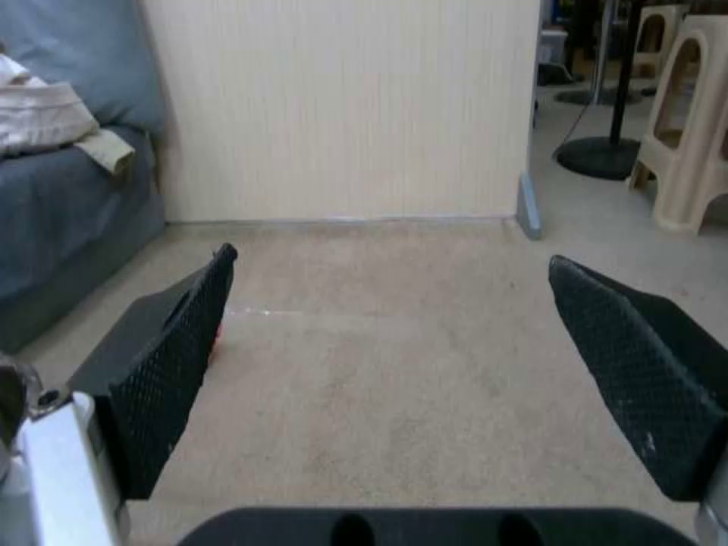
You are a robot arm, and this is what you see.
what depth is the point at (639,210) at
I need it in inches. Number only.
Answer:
46.3
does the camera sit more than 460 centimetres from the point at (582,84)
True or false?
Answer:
False
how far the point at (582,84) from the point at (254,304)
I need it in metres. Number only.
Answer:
3.265
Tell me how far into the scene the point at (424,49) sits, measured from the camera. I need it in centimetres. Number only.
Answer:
105.5
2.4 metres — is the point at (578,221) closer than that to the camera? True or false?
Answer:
True
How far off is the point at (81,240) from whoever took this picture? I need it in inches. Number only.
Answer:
35.9
